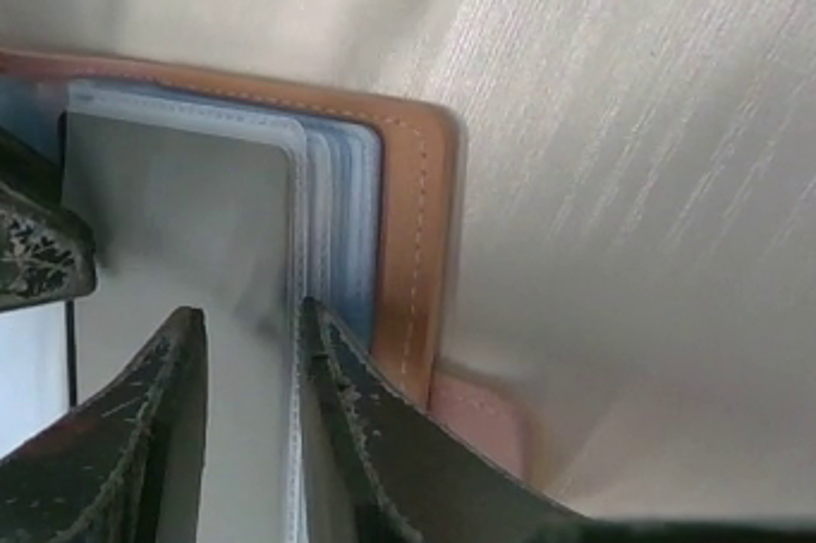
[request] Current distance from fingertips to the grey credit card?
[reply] 1 in
